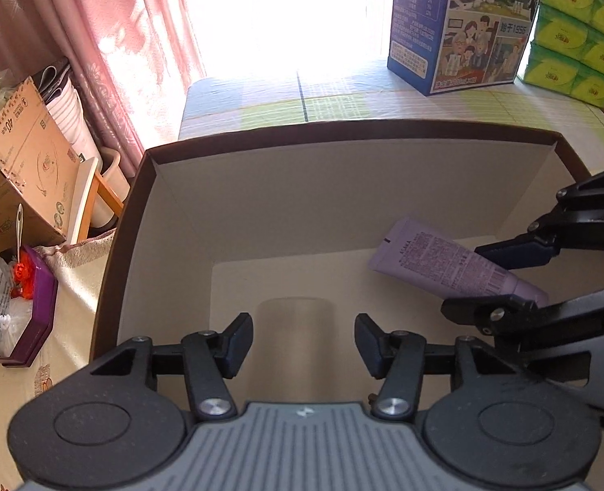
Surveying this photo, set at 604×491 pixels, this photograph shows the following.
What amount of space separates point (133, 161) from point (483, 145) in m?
1.458

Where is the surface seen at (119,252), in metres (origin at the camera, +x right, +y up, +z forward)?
(-0.073, -0.003, 0.107)

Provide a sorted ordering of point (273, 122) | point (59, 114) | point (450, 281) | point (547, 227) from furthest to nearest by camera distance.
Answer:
point (59, 114), point (273, 122), point (450, 281), point (547, 227)

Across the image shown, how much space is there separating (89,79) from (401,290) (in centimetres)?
131.0

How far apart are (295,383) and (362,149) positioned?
142 mm

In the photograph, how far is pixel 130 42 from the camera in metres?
0.857

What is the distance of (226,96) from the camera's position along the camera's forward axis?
0.352 m

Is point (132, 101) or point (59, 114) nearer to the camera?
point (59, 114)

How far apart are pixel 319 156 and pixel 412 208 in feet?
0.250

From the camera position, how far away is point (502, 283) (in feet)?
0.444

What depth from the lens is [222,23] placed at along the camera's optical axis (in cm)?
99.7

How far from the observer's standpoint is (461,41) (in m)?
0.271

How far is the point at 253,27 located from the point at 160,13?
0.427 meters

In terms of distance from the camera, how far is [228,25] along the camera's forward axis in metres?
1.015

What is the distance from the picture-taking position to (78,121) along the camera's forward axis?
0.846 meters

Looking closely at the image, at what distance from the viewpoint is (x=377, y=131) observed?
0.439 ft

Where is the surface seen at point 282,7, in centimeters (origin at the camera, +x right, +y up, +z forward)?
(-9.1, 104.4, 104.0)

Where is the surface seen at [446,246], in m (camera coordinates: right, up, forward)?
(0.084, 0.000, 0.163)

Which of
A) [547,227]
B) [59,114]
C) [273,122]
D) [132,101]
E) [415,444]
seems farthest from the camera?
[132,101]

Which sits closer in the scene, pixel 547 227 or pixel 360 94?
pixel 547 227

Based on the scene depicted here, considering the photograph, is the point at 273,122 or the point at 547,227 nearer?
the point at 547,227

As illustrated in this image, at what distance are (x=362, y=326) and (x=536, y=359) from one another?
0.072 meters

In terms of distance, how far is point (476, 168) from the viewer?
0.154 metres
